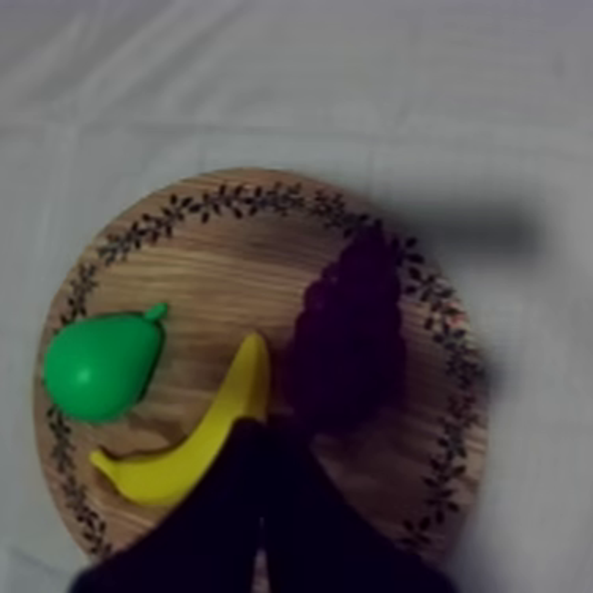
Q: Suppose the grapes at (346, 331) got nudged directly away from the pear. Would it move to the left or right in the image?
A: right
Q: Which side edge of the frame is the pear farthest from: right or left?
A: right
